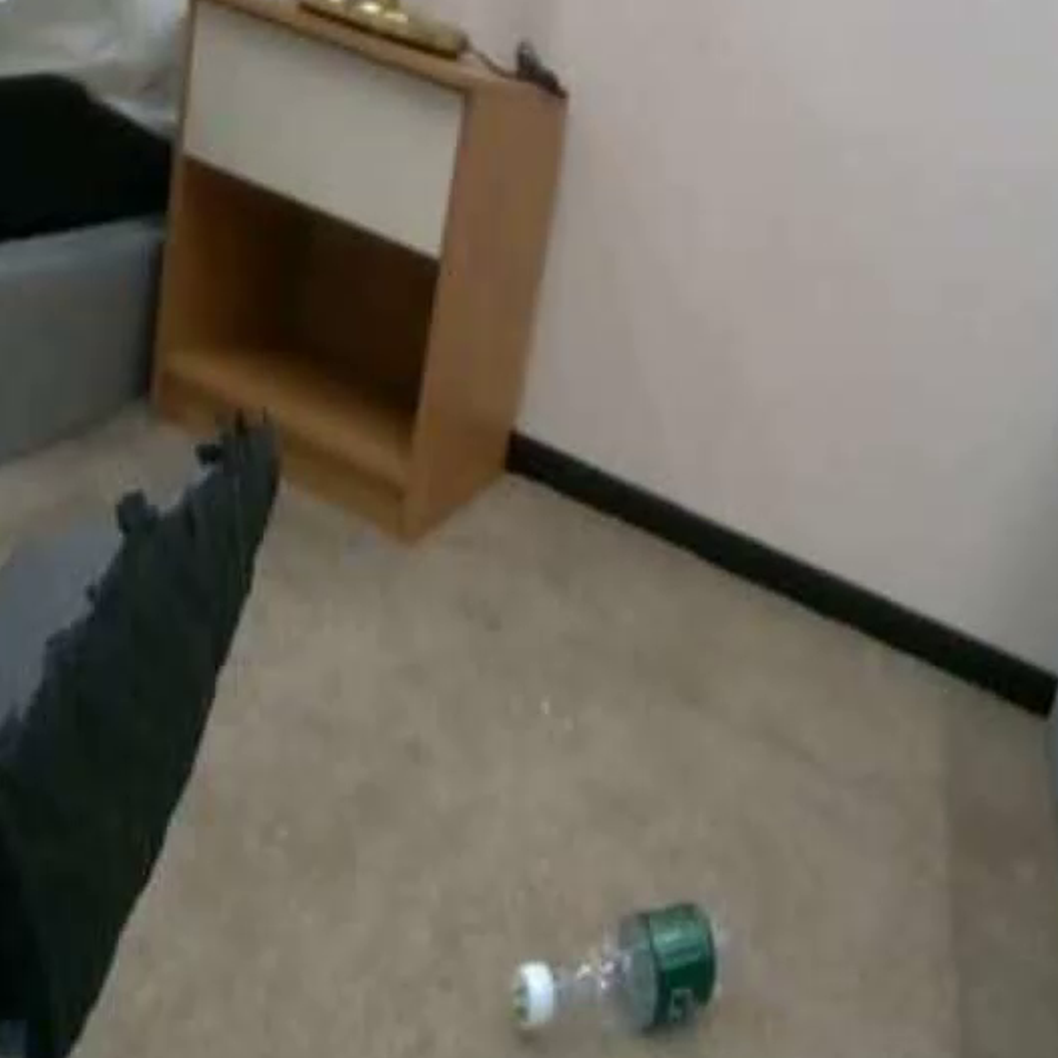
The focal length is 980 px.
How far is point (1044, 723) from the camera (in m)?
1.329
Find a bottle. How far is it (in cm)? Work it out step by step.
Pixel: (622, 970)
Opposite edges: (515, 968), (719, 968)
Span in the image = 719 - 515 = 204 px
Actual span ≈ 15.3 cm
Depth = focal length × actual span / span in the image = 980 × 15.3 / 204 = 73.5 cm
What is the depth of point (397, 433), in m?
1.320
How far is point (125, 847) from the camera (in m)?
0.087
